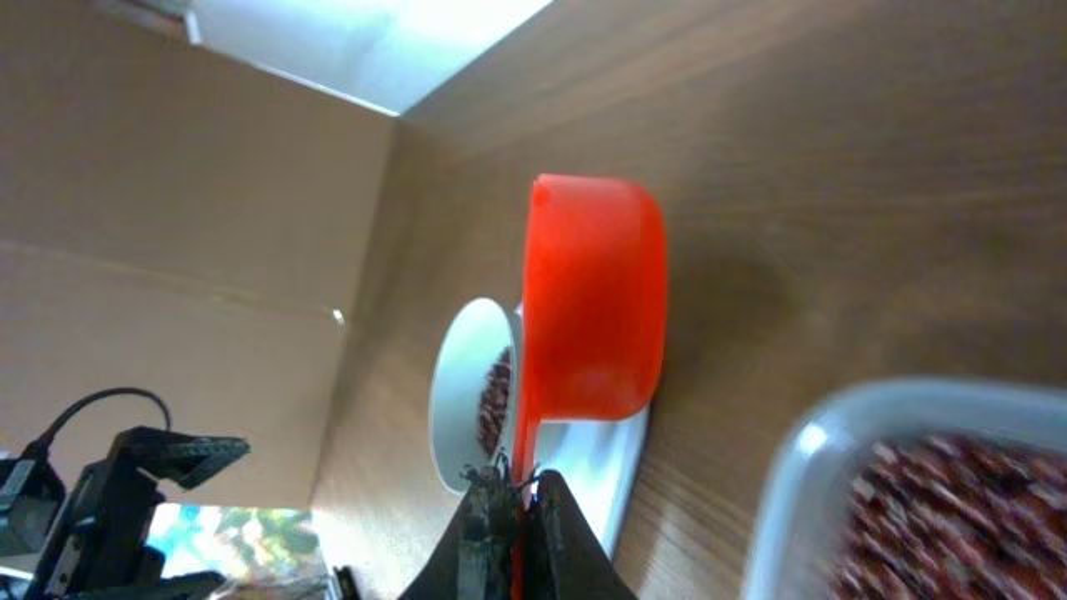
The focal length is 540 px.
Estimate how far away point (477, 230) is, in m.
0.61
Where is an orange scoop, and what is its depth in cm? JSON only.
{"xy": [594, 285], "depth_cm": 10.2}
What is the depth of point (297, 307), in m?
1.05
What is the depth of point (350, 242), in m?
1.08
